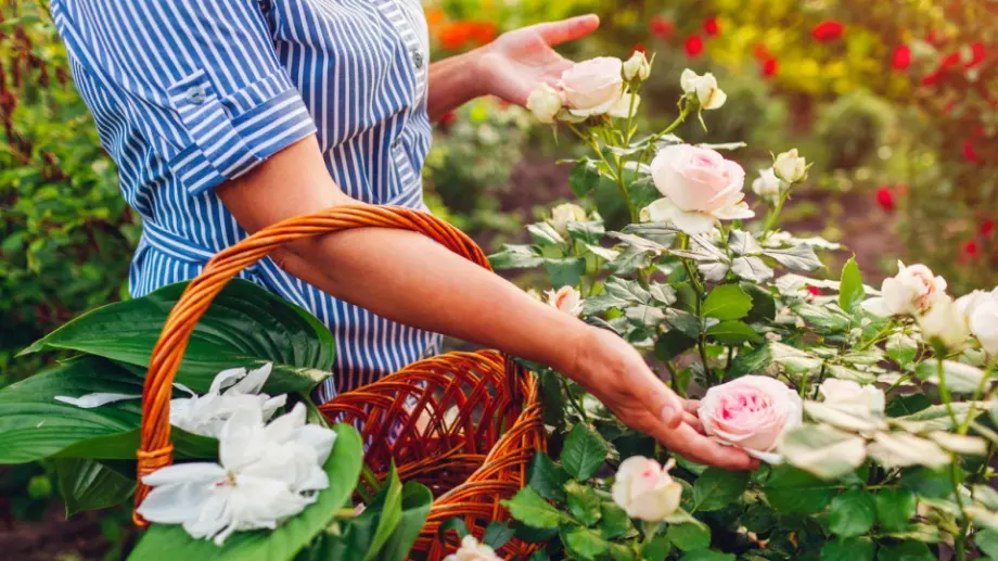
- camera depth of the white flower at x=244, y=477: 94 cm
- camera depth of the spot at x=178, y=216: 124 cm
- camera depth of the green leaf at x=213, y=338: 112 cm
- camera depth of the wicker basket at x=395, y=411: 129 cm
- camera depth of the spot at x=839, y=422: 93 cm
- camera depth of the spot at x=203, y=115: 105 cm
